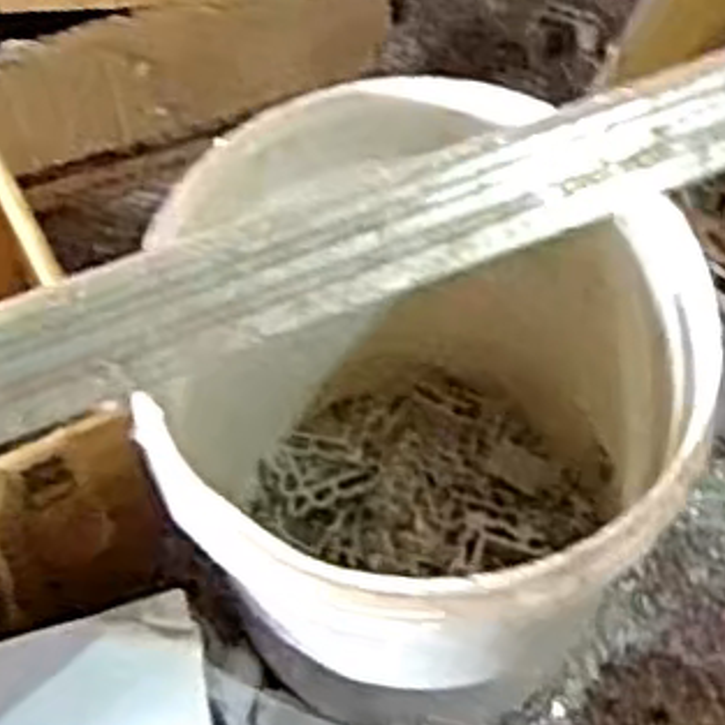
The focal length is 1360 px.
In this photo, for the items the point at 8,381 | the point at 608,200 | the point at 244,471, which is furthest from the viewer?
the point at 244,471

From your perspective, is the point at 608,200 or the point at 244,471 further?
the point at 244,471

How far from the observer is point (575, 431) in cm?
95.2

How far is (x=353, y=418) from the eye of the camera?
98.7 centimetres

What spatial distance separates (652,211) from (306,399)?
356 millimetres

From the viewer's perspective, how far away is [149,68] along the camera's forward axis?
0.993 metres

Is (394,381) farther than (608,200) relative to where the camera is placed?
Yes

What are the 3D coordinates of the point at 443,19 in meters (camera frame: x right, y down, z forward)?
(0.073, -0.313, 1.223)

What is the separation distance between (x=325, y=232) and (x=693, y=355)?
0.653ft

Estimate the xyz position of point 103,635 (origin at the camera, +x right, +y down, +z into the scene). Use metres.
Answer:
(-0.141, 0.149, 0.787)

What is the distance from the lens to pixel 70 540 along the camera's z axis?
0.841 meters

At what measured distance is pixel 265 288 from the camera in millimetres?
653

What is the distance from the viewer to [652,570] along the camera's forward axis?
95.0cm

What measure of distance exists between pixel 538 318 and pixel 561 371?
0.135 ft

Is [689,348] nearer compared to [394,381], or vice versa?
[689,348]

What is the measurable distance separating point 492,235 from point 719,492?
0.381 m

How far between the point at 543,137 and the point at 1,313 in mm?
272

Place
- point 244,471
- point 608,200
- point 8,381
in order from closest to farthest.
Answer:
point 8,381 → point 608,200 → point 244,471

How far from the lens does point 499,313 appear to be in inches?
38.13

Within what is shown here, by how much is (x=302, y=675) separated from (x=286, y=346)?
0.733ft

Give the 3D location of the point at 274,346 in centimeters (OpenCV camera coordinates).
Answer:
(-6.1, -1.2, 97.3)

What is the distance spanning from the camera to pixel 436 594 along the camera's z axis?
2.067 ft

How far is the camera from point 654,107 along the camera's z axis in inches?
27.10
